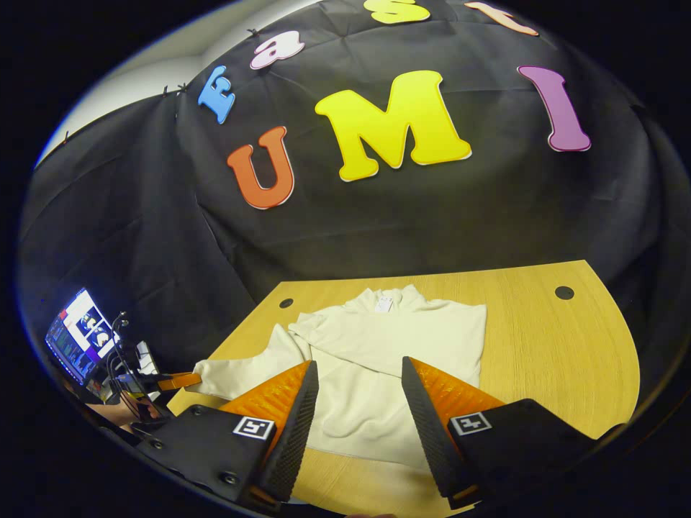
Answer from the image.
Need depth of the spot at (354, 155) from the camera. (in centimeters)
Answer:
58.0
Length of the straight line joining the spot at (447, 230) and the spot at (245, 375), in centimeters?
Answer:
68.0
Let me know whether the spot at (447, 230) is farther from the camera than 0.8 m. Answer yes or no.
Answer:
No.
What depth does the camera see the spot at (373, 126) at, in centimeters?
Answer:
51.2
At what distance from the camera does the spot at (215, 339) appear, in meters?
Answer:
1.009
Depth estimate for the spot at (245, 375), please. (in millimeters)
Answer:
463
